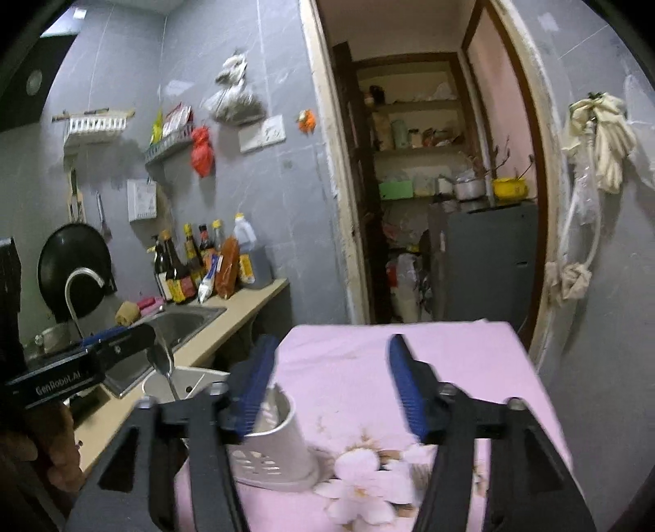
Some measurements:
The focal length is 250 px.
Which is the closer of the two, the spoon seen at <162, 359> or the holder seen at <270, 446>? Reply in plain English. The closer one is the holder.
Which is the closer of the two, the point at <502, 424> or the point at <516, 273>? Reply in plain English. The closer one is the point at <502, 424>.
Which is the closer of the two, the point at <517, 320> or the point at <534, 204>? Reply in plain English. The closer one is the point at <534, 204>.
